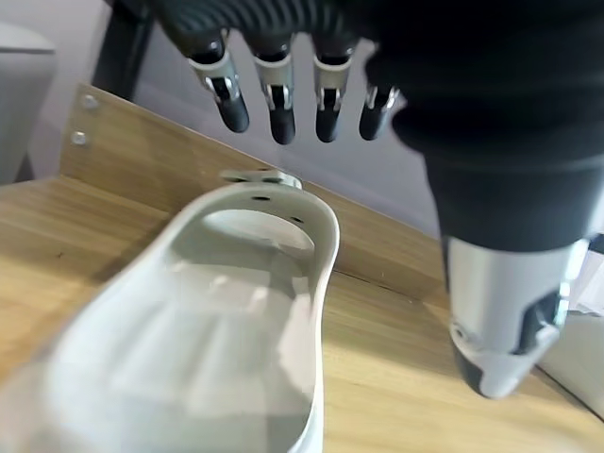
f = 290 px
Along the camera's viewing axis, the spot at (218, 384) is 13.2 cm out.
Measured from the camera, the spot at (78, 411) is 9.8 cm away.
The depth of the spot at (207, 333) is 15.5 cm.
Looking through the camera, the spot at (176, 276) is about 18.0 cm away.
